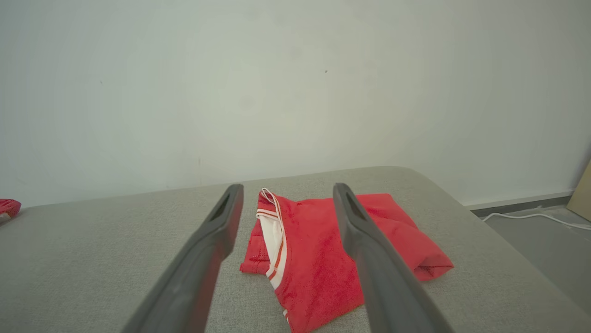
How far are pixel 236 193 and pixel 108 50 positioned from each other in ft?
2.111

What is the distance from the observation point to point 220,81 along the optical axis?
55.1 cm

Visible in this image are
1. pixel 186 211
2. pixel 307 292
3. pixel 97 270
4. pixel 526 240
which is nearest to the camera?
pixel 307 292

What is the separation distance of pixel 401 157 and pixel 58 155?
0.972 m

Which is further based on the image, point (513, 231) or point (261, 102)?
point (513, 231)

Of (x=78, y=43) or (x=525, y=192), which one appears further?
(x=525, y=192)

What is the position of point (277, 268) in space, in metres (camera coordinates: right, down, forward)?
(-0.016, 0.104, 0.228)

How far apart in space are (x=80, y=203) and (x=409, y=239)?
610mm

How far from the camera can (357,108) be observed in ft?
1.954

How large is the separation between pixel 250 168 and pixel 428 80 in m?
0.530

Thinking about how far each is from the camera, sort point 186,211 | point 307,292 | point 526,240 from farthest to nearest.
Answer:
point 526,240 > point 186,211 > point 307,292

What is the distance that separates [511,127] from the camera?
645 mm

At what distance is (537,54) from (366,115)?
487 mm

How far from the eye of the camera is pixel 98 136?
0.587 metres

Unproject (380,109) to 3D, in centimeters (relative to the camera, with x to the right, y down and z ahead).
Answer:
(23.0, -14.8, 60.0)

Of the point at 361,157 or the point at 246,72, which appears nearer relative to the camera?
the point at 246,72

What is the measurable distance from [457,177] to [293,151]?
1.734 feet

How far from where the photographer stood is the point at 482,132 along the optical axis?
2.120 ft

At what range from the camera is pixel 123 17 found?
48.7 cm

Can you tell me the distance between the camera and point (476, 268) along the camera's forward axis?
24.8cm

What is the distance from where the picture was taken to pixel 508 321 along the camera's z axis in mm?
196

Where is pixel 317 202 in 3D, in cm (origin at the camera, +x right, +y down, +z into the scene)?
(3.5, 5.5, 33.9)

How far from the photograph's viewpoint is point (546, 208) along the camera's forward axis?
0.793 metres
